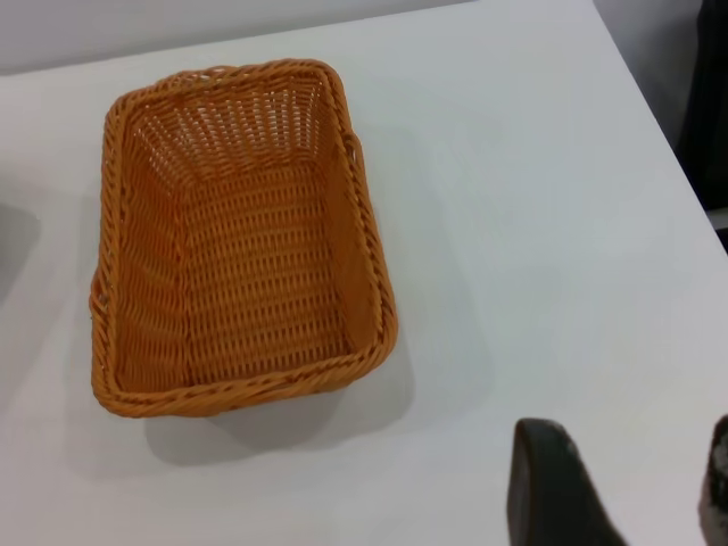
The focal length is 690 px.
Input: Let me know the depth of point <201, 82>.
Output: Maybe 58 cm.
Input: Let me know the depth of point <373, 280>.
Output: Maybe 46 cm.
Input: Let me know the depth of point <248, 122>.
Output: Maybe 61 cm.
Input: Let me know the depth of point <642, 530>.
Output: Maybe 44 cm.
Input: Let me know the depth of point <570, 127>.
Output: Maybe 63 cm.
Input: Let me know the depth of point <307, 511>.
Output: Maybe 46 cm.
